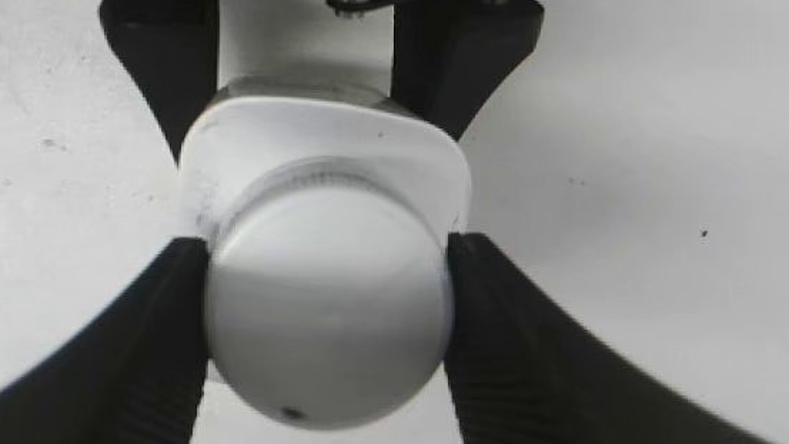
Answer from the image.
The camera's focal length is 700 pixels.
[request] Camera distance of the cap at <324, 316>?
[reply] Approximately 3.9 inches
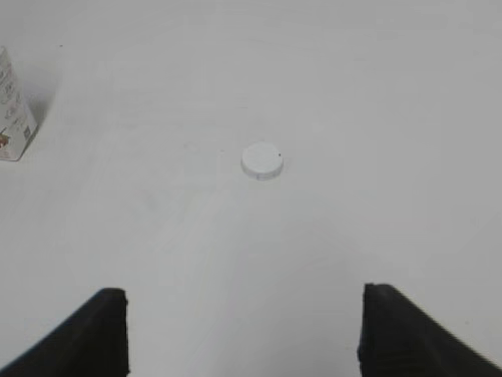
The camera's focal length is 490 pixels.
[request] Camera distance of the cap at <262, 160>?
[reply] Approximately 18.2 inches
